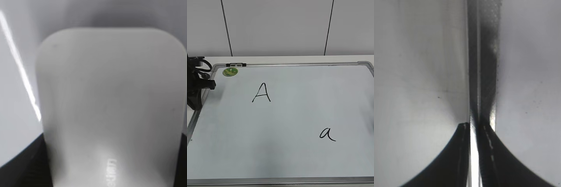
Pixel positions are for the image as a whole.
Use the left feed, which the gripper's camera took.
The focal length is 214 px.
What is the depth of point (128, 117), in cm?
8.9
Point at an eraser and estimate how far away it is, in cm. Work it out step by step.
Location: (112, 118)
Edges: (42, 118), (183, 118)
Span in pixels = 183 - 42 = 141 px
Actual span ≈ 6.0 cm
Distance from the camera = focal length · actual span / span in pixels = 214 · 6.0 / 141 = 9.1 cm
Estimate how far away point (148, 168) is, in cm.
9.9
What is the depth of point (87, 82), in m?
0.084
